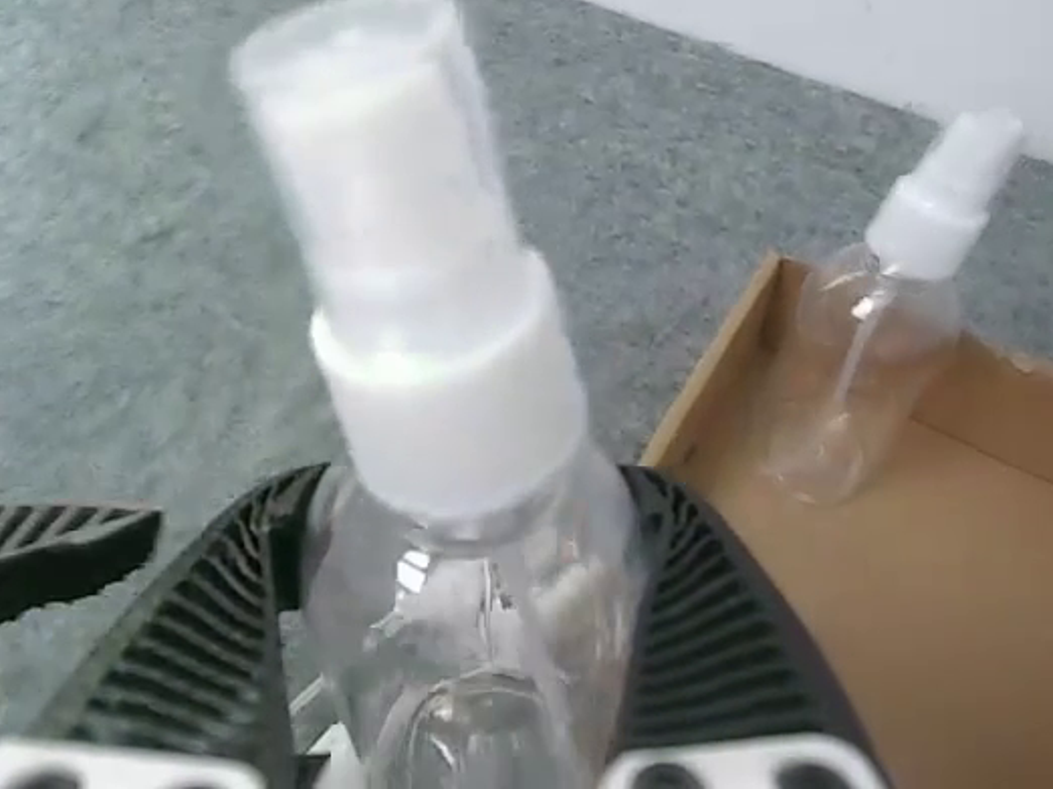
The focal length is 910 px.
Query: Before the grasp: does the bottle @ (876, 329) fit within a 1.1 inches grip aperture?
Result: Nope.
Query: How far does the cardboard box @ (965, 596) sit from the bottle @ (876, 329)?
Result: Roughly 4.7 inches.
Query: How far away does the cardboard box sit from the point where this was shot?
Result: Roughly 13.8 inches.
